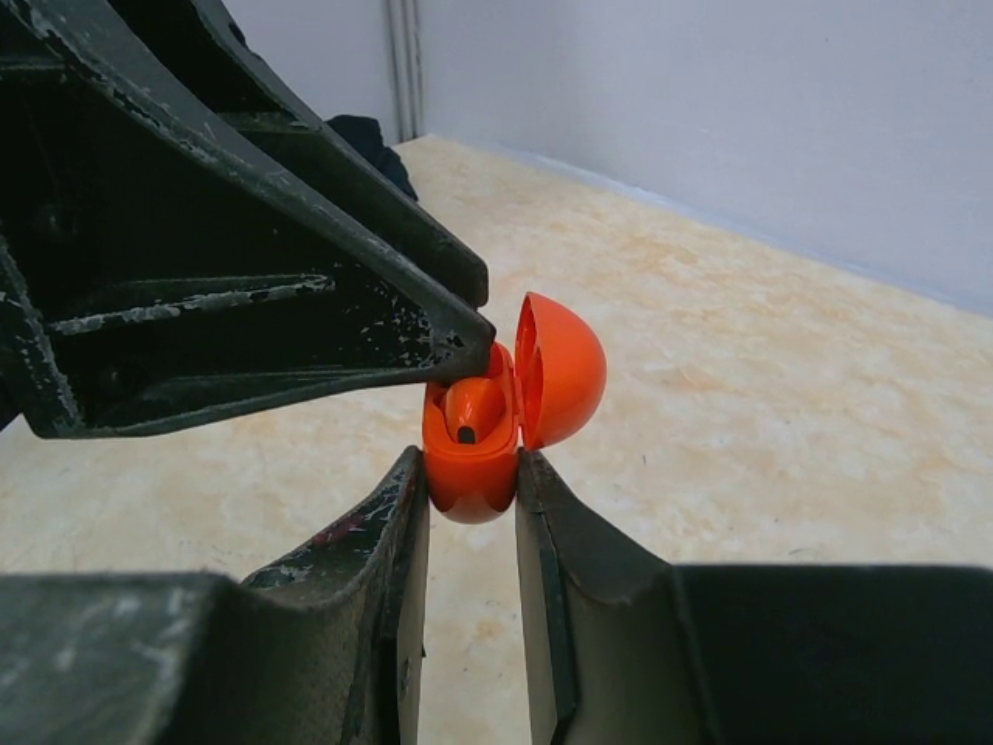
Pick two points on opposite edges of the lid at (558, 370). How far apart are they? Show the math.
Physical size ≈ 2.0 cm
Edge pixels: (515, 370), (605, 370)
Size in pixels = 605 - 515 = 90 px
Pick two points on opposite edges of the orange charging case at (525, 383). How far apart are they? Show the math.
Physical size ≈ 4.9 cm
Edge pixels: (428, 488), (583, 321)
Size in pixels = √((583 - 428)² + (488 - 321)²) = 228 px
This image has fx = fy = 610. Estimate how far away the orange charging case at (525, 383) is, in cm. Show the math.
Distance from the camera = focal length × physical size / size in pixels = 610 × 4.9 / 228 = 13.1 cm
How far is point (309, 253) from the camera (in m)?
0.113
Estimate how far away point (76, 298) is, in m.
0.107
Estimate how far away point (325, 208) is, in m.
0.110
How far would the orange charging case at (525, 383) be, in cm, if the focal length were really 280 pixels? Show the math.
Distance from the camera = focal length × physical size / size in pixels = 280 × 4.9 / 228 = 6.0 cm
